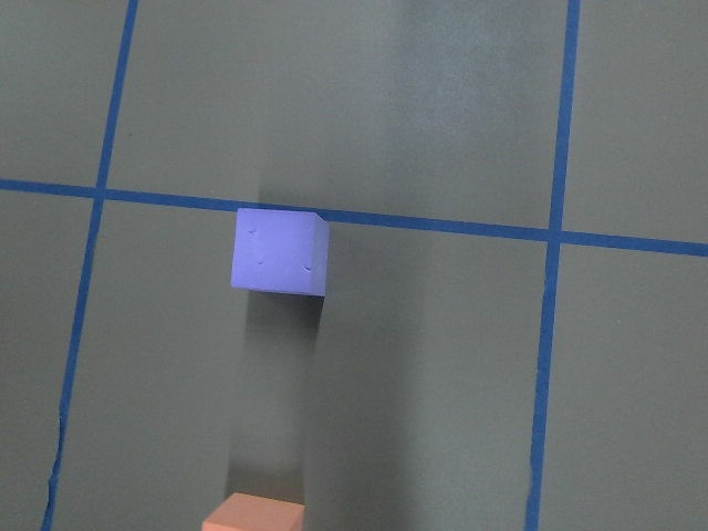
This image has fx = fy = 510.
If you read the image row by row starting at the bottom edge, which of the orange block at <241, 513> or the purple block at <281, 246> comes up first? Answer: The orange block.
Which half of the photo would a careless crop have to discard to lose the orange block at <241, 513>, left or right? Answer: Left.
